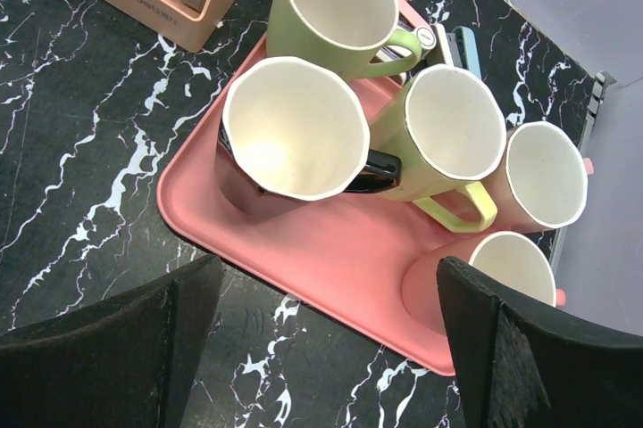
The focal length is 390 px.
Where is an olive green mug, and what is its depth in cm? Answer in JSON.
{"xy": [342, 21], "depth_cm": 30.9}
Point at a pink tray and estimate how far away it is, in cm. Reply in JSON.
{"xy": [331, 251], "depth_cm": 32.6}
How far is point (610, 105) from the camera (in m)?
0.53
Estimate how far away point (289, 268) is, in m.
0.31
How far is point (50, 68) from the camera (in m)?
0.27
